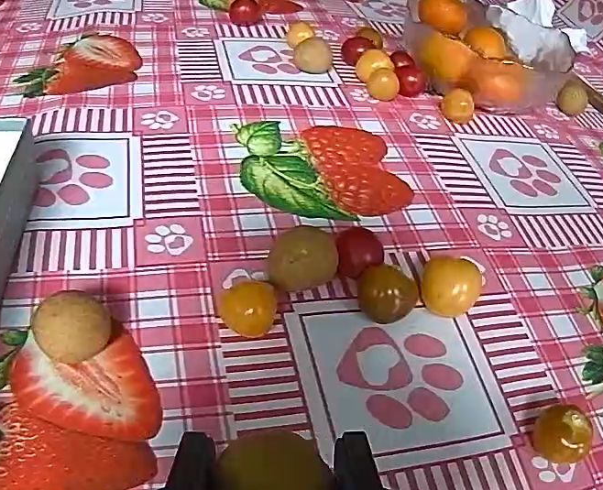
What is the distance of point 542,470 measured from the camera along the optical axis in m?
0.181

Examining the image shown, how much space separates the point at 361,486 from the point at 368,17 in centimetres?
43.7

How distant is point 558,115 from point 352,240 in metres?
0.258

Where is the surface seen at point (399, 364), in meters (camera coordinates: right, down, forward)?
(0.037, 0.044, 0.207)

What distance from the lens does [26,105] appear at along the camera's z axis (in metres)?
0.296

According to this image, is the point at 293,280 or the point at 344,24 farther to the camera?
the point at 344,24

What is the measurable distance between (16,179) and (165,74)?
15.4 cm

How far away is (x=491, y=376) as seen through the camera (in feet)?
0.686

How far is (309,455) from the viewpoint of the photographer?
10.9cm

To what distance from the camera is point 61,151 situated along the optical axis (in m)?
0.265

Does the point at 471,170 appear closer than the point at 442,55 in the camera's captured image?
Yes

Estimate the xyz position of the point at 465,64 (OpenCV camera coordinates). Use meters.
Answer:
(0.102, -0.114, 0.333)

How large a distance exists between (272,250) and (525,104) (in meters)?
0.228

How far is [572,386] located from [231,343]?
141mm

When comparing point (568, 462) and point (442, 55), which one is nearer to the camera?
point (568, 462)

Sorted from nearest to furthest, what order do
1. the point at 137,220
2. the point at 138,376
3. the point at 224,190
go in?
the point at 138,376
the point at 137,220
the point at 224,190

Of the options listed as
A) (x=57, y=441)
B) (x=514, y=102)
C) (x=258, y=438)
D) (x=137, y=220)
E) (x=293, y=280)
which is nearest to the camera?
(x=258, y=438)

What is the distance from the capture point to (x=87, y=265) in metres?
0.218

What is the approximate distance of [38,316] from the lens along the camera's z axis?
0.560ft

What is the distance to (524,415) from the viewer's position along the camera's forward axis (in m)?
0.198

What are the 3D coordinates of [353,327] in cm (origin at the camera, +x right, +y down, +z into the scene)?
(2.0, 3.2, 21.6)

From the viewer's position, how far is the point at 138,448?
0.546 feet

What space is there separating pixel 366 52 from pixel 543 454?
0.892 feet
